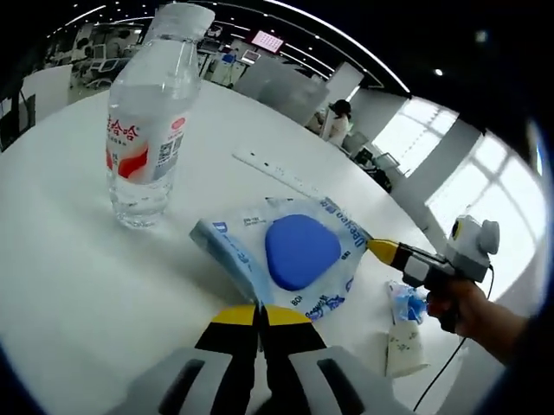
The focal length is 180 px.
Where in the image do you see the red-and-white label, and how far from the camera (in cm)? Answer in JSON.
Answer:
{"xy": [142, 130], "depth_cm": 8.2}

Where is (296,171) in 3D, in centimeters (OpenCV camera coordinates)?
(5.0, -9.3, 34.5)

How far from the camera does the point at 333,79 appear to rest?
383.9 cm

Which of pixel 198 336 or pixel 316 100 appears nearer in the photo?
pixel 198 336

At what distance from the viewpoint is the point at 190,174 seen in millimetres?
221

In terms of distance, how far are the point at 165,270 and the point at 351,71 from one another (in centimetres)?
596.1

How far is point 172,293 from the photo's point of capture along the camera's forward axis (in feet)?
0.432

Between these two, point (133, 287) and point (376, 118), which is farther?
point (376, 118)

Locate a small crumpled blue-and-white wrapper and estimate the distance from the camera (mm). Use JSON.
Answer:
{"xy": [404, 328], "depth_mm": 179}

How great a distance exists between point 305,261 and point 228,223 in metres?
0.090

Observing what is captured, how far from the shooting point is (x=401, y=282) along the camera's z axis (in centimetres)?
29.1

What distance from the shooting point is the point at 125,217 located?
0.132 m

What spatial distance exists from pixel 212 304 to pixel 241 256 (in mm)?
56

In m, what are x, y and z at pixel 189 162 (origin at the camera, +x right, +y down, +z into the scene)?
(-0.115, -0.082, 0.233)

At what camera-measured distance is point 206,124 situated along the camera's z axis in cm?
31.7

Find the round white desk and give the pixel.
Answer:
(61, 252)

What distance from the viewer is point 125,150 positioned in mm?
87

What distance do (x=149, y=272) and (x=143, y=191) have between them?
7.0 centimetres

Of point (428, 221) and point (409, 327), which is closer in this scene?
point (409, 327)

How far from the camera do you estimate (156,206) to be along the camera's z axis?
0.451ft
